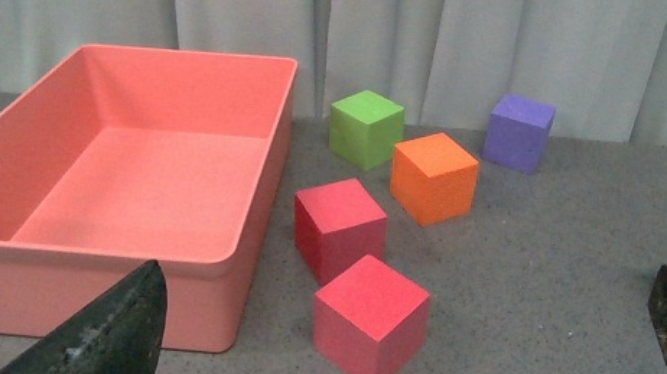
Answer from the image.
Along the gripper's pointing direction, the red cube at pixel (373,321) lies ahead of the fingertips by 206 mm.
